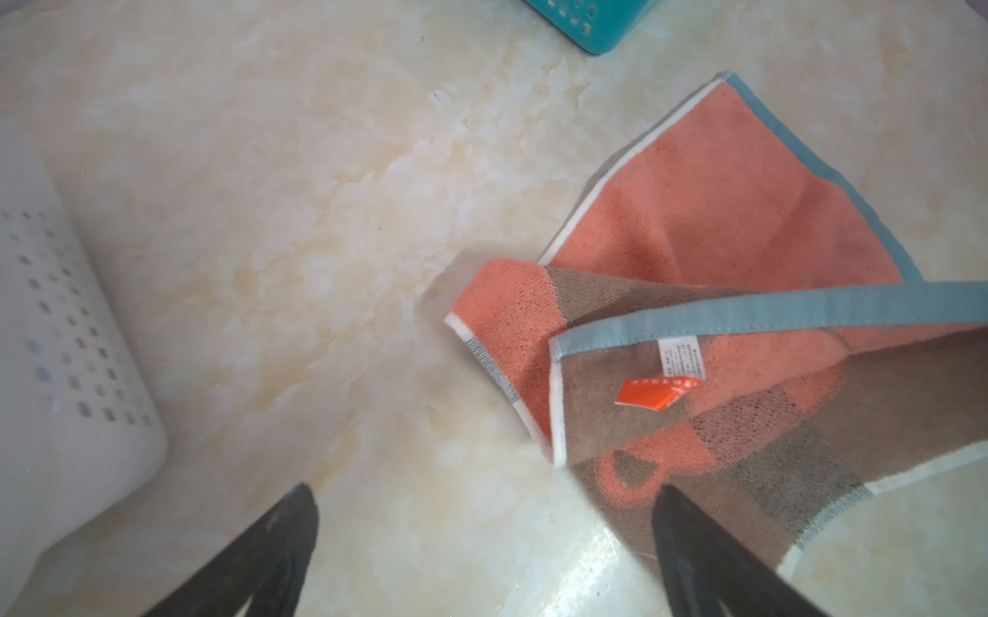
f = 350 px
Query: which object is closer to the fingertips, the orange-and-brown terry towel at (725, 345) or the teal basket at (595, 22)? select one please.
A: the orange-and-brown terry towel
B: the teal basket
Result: A
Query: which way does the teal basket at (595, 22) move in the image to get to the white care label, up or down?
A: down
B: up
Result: A
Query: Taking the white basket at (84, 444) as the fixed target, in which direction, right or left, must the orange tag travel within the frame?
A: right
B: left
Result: B
